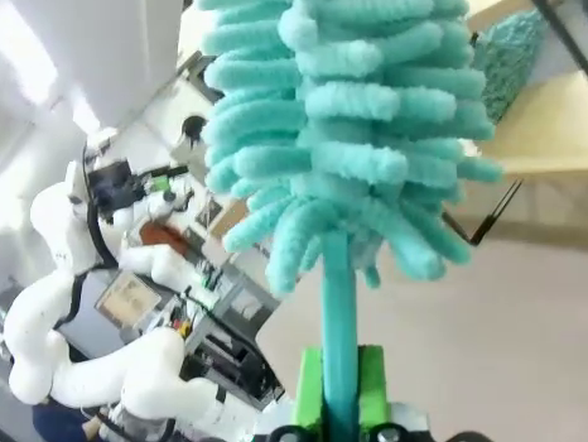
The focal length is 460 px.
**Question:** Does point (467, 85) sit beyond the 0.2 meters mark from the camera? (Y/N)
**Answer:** N.

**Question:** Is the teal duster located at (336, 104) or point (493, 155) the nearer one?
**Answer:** The teal duster located at (336, 104).

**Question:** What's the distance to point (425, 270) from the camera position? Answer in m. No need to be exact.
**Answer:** 0.1 meters.

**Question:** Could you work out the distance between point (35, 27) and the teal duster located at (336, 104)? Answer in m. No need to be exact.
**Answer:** 3.0 meters.

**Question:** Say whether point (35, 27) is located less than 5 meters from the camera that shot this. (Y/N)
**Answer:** Y.

